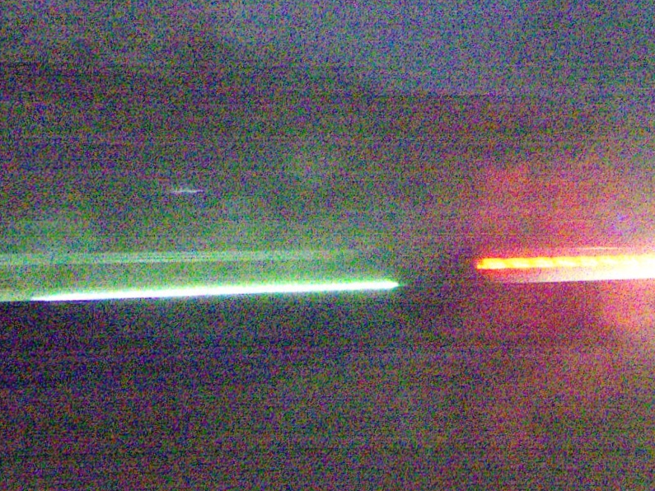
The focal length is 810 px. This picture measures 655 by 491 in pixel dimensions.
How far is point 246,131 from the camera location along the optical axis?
36106 mm

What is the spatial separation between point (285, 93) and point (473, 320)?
32348 mm

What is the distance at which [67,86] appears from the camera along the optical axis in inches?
1315

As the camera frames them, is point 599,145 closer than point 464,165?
No

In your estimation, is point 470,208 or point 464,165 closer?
point 470,208

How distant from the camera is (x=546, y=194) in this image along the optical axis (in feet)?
124

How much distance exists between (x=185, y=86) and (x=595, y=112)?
2226 cm

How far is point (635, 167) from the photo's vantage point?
41.7 meters

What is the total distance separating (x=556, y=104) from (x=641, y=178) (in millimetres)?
5990

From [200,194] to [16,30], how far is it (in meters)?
12.0

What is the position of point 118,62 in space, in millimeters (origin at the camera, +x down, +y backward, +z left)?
(-6596, -31242, 7652)

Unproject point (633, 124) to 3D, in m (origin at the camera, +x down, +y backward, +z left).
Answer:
(-6.75, -45.15, -17.83)

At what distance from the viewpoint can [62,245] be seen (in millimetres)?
27160

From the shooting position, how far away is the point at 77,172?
30807 mm

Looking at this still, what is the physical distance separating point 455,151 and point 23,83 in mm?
19497

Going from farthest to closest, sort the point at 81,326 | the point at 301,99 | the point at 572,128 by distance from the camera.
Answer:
the point at 572,128 > the point at 301,99 > the point at 81,326

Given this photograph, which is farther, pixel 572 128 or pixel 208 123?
pixel 572 128

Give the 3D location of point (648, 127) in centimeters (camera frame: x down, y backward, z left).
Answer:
(-668, -4567, -1899)

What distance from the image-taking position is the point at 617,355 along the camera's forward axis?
10.8ft

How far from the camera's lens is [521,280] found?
552cm

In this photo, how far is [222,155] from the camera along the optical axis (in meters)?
35.1

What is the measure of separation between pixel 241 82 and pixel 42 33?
29.3ft

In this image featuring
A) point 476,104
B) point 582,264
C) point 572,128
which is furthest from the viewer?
point 572,128
